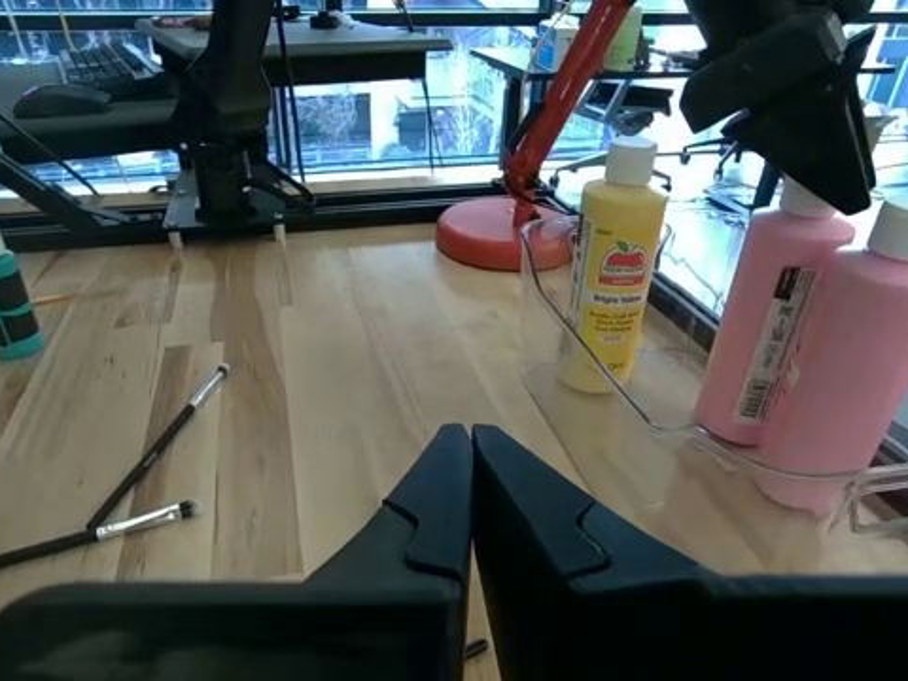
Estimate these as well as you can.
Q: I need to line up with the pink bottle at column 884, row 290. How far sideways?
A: Right: 18.8 cm.
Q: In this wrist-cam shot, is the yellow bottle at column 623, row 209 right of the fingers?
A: Yes.
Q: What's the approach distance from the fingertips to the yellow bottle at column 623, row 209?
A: Approximately 26.1 cm.
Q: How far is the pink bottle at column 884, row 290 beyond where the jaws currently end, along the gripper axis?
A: Approximately 15.5 cm.
